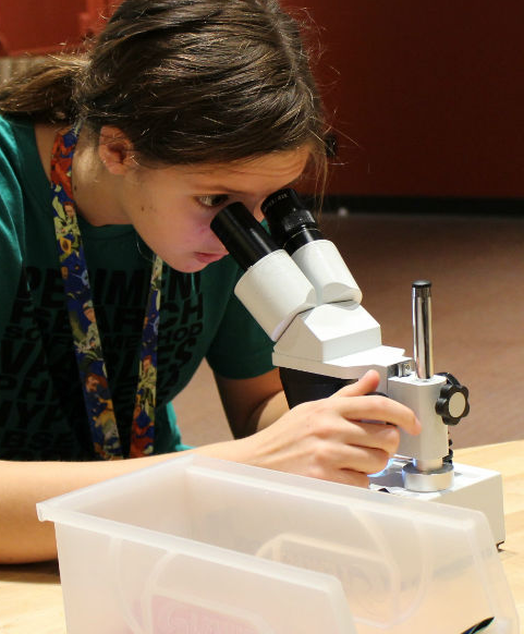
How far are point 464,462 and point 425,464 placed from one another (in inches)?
12.8

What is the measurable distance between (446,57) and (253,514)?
5.97 m

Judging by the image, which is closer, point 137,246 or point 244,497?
point 244,497

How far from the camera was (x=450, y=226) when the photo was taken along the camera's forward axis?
259 inches

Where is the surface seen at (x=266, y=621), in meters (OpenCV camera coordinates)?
(0.00, 0.20, 0.82)

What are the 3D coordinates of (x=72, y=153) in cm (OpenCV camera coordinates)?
(-22, -19, 141)

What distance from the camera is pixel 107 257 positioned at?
58.3 inches

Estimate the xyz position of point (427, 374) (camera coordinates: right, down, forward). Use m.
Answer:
(0.15, 0.05, 1.11)

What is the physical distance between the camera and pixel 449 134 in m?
6.75

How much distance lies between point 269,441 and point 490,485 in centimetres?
21

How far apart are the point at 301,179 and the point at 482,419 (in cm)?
258

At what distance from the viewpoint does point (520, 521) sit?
4.16 ft

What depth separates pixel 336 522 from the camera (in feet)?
3.08

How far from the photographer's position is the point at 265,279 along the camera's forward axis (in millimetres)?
1136

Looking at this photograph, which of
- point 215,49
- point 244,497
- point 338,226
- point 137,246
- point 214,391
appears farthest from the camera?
point 338,226

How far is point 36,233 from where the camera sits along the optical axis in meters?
1.44

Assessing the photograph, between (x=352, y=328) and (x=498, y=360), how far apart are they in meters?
3.30

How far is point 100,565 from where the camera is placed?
3.01 ft

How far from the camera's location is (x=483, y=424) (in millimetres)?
3761

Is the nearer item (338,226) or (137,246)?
(137,246)

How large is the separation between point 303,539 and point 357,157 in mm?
6132

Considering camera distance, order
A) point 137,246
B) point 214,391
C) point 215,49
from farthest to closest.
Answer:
point 214,391
point 137,246
point 215,49

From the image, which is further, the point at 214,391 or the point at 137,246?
the point at 214,391
